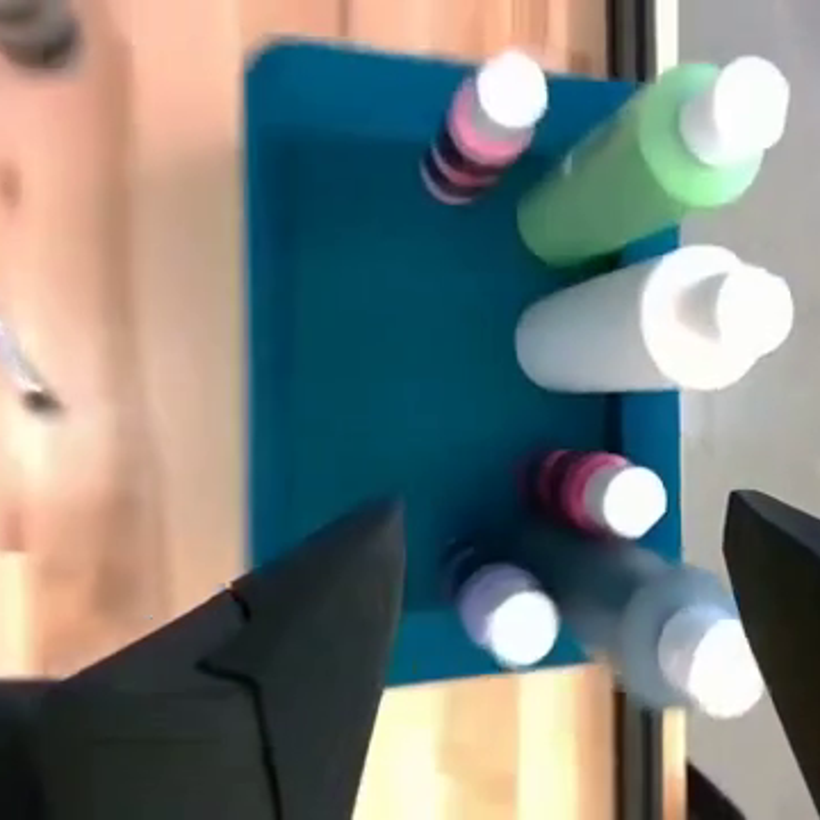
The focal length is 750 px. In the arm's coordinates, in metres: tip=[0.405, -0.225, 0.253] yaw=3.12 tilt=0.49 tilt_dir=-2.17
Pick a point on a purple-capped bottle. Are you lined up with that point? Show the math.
Purple-capped bottle: pixel (506, 613)
Where the gripper would land: (383, 467)
Gap right in the picture ≈ 0.034 m
Gap up in the picture ≈ -0.050 m
Picture right, in the arm's axes = (cos(yaw), sin(yaw)) = (cos(3.12), sin(3.12)) = (-1.000, 0.022)
Picture up, in the arm's axes = (-sin(yaw), cos(yaw)) = (-0.022, -1.000)
Move = gap right * picture right + gap up * picture up = 0.034 * (-1.000, 0.022) + (-0.050) * (-0.022, -1.000) = (-0.033, 0.051) m
Goal = tip + move = (0.405, -0.225) + (-0.033, 0.051) = (0.372, -0.174) m
Length of the move = sqrt((-0.033)^2 + 0.051^2) = 0.061 m
Lined up (within 0.02 m)? 0.061 >= 0.02, so no
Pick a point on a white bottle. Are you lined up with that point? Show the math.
White bottle: pixel (650, 324)
Where the gripper would land: (383, 467)
Gap right in the picture ≈ 0.074 m
Gap up in the picture ≈ 0.053 m
Picture right, in the arm's axes = (cos(yaw), sin(yaw)) = (cos(3.12), sin(3.12)) = (-1.000, 0.022)
Picture up, in the arm's axes = (-sin(yaw), cos(yaw)) = (-0.022, -1.000)
Move = gap right * picture right + gap up * picture up = 0.074 * (-1.000, 0.022) + 0.053 * (-0.022, -1.000) = (-0.075, -0.051) m
Goal = tip + move = (0.405, -0.225) + (-0.075, -0.051) = (0.330, -0.276) m
Length of the move = sqrt((-0.075)^2 + (-0.051)^2) = 0.091 m
Lined up (within 0.02 m)? 0.091 >= 0.02, so no
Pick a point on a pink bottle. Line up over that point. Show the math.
Pink bottle: pixel (481, 121)
Where the gripper would land: (383, 467)
Gap right in the picture ≈ 0.024 m
Gap up in the picture ≈ 0.132 m
Picture right, in the arm's axes = (cos(yaw), sin(yaw)) = (cos(3.12), sin(3.12)) = (-1.000, 0.022)
Picture up, in the arm's axes = (-sin(yaw), cos(yaw)) = (-0.022, -1.000)
Move = gap right * picture right + gap up * picture up = 0.024 * (-1.000, 0.022) + 0.132 * (-0.022, -1.000) = (-0.027, -0.131) m
Goal = tip + move = (0.405, -0.225) + (-0.027, -0.131) = (0.378, -0.356) m
Length of the move = sqrt((-0.027)^2 + (-0.131)^2) = 0.134 m
Lined up already (within 0.02 m)? 0.134 >= 0.02, so no
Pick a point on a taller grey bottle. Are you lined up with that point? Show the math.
Taller grey bottle: pixel (666, 627)
Where the gripper would land: (383, 467)
Gap right in the picture ≈ 0.071 m
Gap up in the picture ≈ -0.045 m
Picture right, in the arm's axes = (cos(yaw), sin(yaw)) = (cos(3.12), sin(3.12)) = (-1.000, 0.022)
Picture up, in the arm's axes = (-sin(yaw), cos(yaw)) = (-0.022, -1.000)
Move = gap right * picture right + gap up * picture up = 0.071 * (-1.000, 0.022) + (-0.045) * (-0.022, -1.000) = (-0.070, 0.047) m
Goal = tip + move = (0.405, -0.225) + (-0.070, 0.047) = (0.335, -0.178) m
Length of the move = sqrt((-0.070)^2 + 0.047^2) = 0.084 m
Lined up (within 0.02 m)? 0.084 >= 0.02, so no
